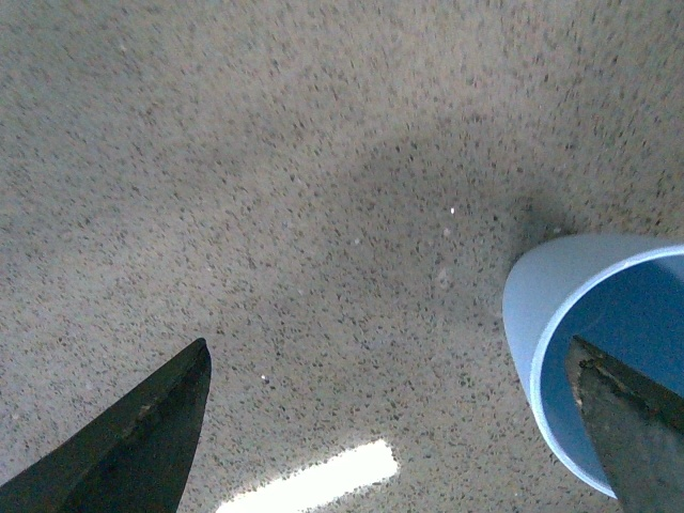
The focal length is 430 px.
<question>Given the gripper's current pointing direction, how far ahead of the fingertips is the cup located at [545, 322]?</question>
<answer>That'd be 0.018 meters.</answer>
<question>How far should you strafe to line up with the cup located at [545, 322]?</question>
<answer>0.049 meters to the right or so.</answer>
